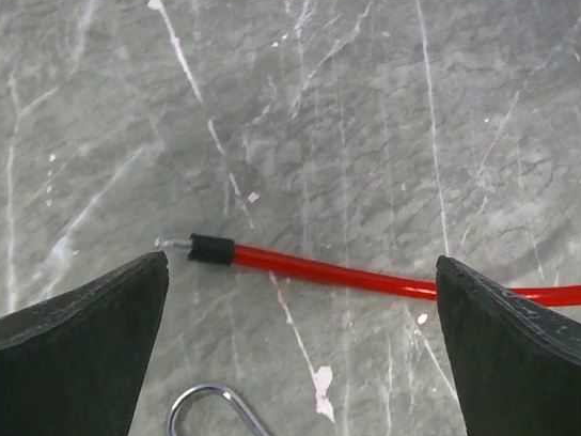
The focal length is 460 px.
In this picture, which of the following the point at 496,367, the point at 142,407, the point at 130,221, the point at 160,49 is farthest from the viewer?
the point at 160,49

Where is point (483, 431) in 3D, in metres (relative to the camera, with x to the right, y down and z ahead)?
(0.045, 0.050, 0.105)

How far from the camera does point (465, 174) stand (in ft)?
1.142

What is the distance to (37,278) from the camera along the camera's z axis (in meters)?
0.278

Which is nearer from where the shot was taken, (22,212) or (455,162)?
(22,212)

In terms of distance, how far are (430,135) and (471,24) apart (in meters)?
0.121

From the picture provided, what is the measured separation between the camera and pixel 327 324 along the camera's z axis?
0.301m

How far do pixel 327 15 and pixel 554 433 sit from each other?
0.350 metres

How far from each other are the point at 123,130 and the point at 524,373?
287mm

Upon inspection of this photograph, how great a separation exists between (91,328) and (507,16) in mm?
431

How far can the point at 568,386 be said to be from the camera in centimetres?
6.8

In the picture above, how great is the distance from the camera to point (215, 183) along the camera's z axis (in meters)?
0.312

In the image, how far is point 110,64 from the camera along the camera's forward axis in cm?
31.9

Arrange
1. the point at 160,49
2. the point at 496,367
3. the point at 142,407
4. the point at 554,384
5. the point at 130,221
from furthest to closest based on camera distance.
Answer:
the point at 160,49, the point at 130,221, the point at 142,407, the point at 496,367, the point at 554,384

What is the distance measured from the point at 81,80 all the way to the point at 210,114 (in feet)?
0.285

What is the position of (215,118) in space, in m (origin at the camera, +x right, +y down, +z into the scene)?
(-0.052, -0.070, 0.323)

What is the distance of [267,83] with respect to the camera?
337 mm

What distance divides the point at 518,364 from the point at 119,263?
0.251 meters

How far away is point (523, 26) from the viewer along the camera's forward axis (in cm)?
39.9

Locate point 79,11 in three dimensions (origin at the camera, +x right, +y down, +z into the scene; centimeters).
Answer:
(-14.6, -14.4, 32.5)

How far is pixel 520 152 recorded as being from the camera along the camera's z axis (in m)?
0.363

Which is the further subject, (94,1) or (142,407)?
(94,1)

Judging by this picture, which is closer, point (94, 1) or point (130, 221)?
point (130, 221)
